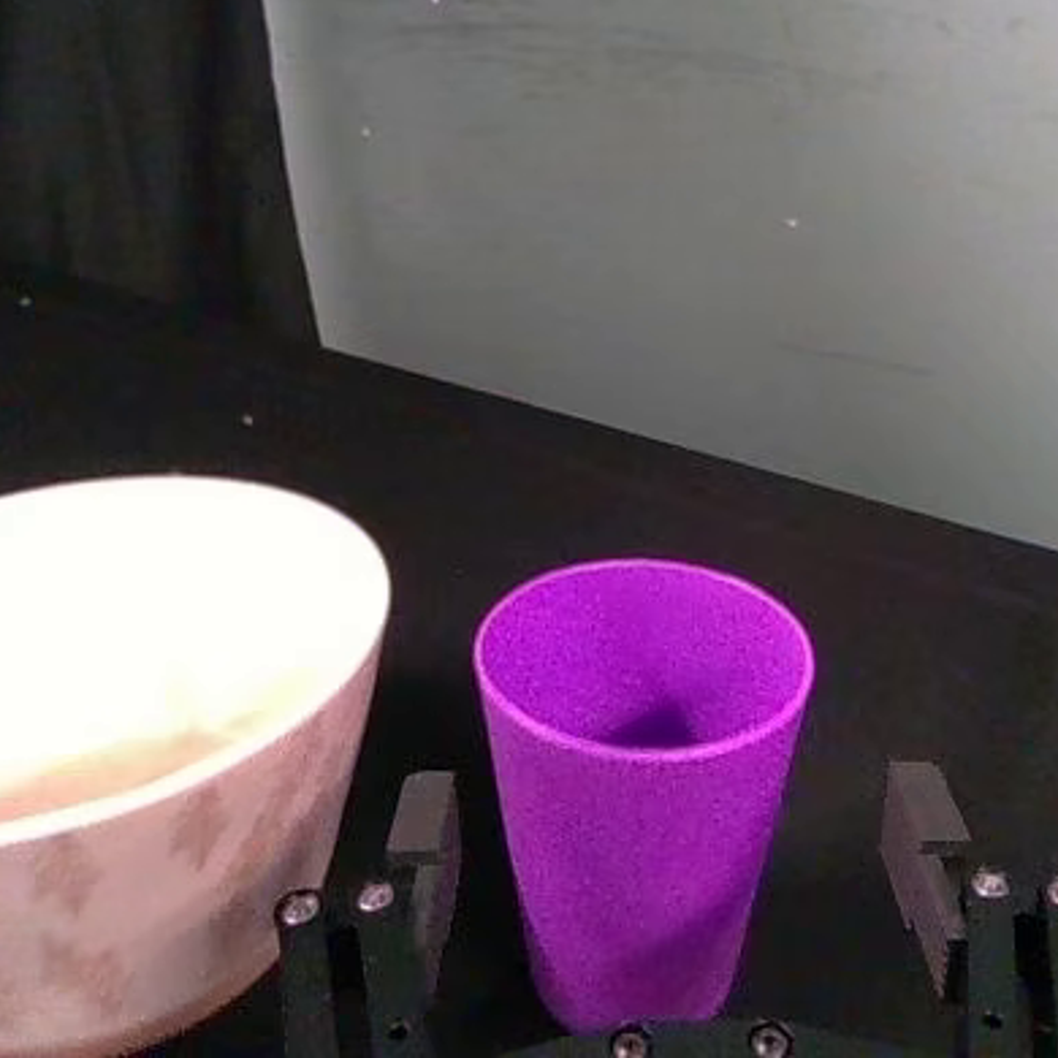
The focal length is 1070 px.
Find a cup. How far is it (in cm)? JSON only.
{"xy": [644, 684], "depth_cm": 24.6}
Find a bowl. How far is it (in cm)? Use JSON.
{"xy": [47, 725], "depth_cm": 27.1}
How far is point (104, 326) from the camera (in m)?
0.630
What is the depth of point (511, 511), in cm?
43.7
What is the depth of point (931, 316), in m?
0.711
